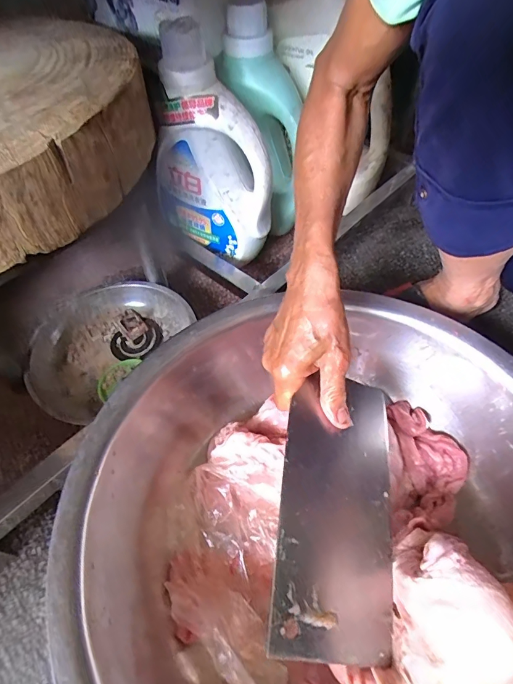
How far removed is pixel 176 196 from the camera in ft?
1.829

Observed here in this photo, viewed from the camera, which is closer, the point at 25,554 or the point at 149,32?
the point at 25,554

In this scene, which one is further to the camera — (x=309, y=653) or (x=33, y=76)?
(x=33, y=76)

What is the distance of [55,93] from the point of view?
354 mm

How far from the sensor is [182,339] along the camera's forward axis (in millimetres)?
403

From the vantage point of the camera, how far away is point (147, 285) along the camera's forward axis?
562mm

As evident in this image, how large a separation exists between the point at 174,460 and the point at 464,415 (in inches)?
12.44

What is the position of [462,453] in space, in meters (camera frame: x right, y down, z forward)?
(0.218, 0.118, 0.424)

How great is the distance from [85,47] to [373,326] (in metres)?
0.422

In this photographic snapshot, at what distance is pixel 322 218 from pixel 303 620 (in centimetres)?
30.3

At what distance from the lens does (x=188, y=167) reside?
506 millimetres

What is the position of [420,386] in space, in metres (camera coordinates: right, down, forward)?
(0.187, 0.050, 0.455)

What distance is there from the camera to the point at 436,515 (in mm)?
406

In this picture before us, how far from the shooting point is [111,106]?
1.163 ft

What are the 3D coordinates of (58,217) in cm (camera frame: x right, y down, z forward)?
(-17.3, -10.9, 34.9)

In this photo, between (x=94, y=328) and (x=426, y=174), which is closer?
(x=426, y=174)

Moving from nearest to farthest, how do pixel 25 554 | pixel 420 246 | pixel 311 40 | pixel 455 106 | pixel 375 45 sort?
pixel 455 106 < pixel 375 45 < pixel 25 554 < pixel 311 40 < pixel 420 246

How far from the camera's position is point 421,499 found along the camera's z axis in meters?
0.417

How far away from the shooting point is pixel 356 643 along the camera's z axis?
0.296m

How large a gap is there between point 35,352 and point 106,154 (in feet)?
0.928

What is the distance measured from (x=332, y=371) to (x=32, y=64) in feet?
1.341

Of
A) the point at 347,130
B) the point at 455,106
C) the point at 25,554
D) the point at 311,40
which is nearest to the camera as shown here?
the point at 455,106

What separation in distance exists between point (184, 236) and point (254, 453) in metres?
0.350
